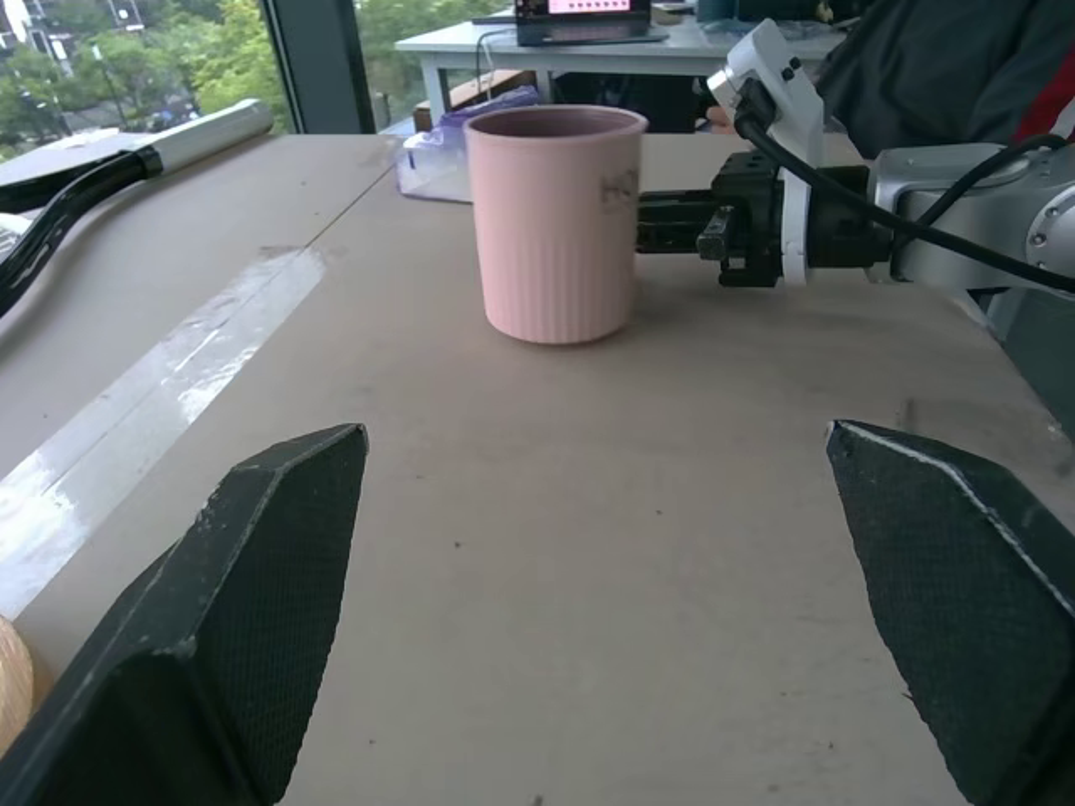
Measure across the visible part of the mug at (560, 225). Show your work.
Physical size ≈ 7.3 cm
Edge pixels: (476, 225), (635, 225)
Apparent size = 635 - 476 = 159 px
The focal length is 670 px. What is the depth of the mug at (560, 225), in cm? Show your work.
Depth = focal length · physical size / apparent size = 670 · 7.3 / 159 = 30.8 cm
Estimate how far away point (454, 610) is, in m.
0.202
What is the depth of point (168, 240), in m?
0.439
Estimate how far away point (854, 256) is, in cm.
28.8
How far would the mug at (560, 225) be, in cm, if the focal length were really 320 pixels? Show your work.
Depth = focal length · physical size / apparent size = 320 · 7.3 / 159 = 14.7 cm
